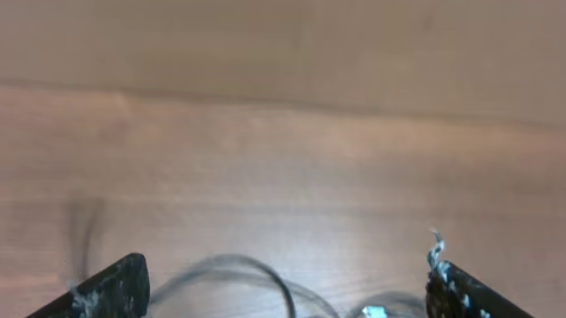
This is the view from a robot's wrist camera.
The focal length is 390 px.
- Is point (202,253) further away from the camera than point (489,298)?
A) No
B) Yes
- B)
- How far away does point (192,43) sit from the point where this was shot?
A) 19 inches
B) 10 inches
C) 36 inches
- A)
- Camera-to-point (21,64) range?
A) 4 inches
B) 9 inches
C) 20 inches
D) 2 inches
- C)
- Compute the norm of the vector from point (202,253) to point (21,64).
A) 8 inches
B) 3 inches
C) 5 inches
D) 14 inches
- D)
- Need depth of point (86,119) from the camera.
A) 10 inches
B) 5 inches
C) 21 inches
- C)
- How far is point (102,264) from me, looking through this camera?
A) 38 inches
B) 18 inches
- B)
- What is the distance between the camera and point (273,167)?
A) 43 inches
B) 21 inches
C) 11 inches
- B)
